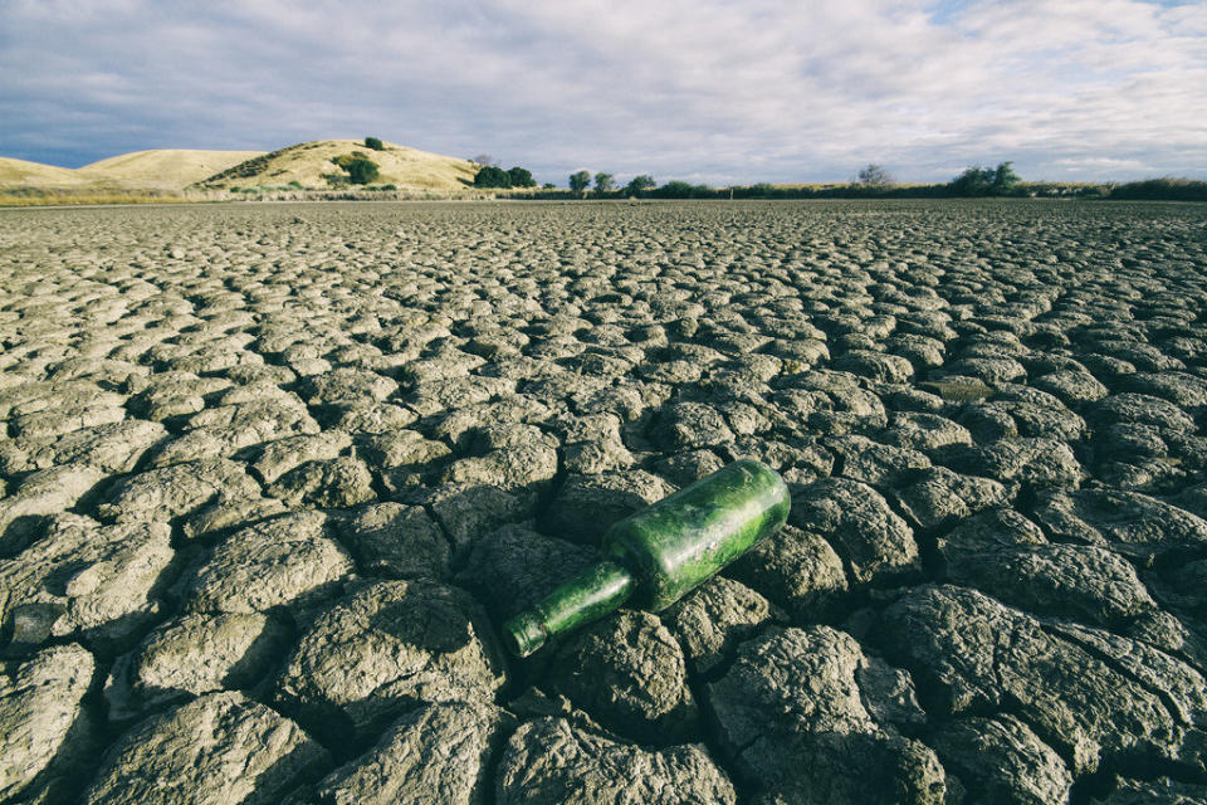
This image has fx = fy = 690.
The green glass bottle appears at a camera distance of 540 millimeters.
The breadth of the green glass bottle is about 75 millimeters.
